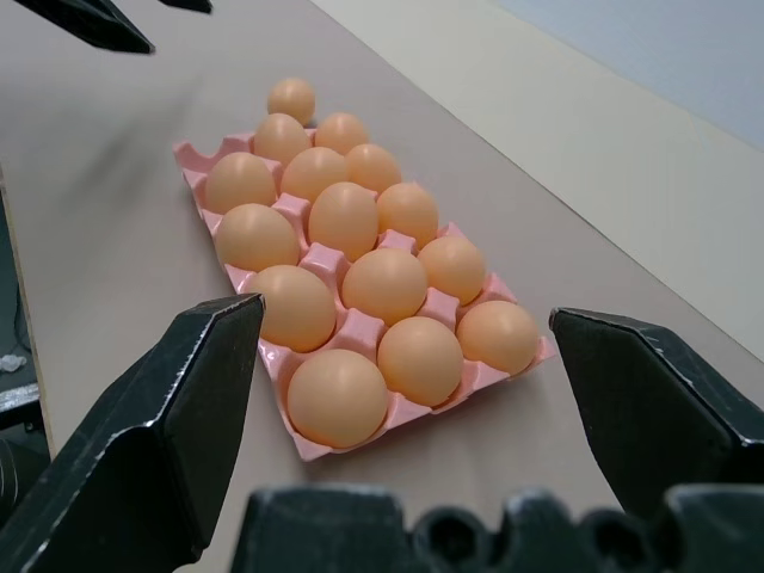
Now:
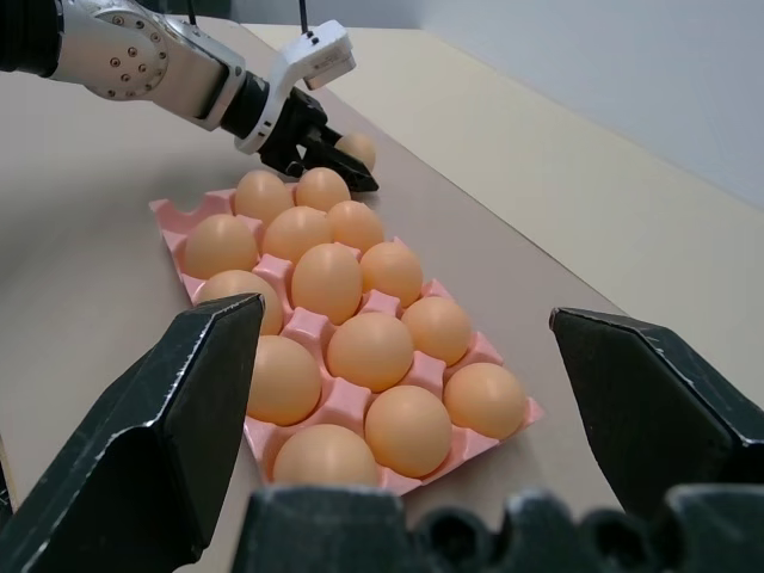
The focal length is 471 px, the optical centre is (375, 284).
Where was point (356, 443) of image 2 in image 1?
[368, 369]
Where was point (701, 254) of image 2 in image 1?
[729, 209]
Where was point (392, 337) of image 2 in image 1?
[406, 273]
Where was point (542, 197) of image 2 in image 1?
[566, 148]
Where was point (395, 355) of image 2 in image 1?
[409, 290]
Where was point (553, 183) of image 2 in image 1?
[578, 134]
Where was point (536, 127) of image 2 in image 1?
[563, 78]
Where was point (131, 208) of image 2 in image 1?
[153, 150]
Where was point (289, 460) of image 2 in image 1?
[304, 381]
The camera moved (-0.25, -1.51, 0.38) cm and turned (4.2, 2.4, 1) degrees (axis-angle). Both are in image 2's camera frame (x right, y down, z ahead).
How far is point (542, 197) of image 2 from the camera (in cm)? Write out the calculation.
Same point in image 1: (566, 148)
Lens distortion: small
Without the rotation = (566, 148) rotated by (-4.2, -2.4, -1) degrees = (538, 183)
Shift in y = 183 - 197 = -14 px
Pixels from centre = 183 - 284 = -101 px
Depth = (focal length * move down - pixels from centre * move ahead) / shift = (471 * (-1.51) - (-101) * 0.38) / (-14) = (-711.21 - (-38.38)) / (-14) = -672.83 / (-14) = 48.1 cm
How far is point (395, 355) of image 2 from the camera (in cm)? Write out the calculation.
Same point in image 1: (409, 290)
Lens distortion: small
Without the rotation = (409, 290) rotated by (-4.2, -2.4, -1) degrees = (390, 324)
Shift in y = 324 - 355 = -31 px
Pixels from centre = 324 - 284 = 40 px
Depth = (focal length * move down - pixels from centre * move ahead) / shift = (471 * (-1.51) - 40 * 0.38) / (-31) = (-711.21 - 15.2) / (-31) = -726.41 / (-31) = 23.4 cm
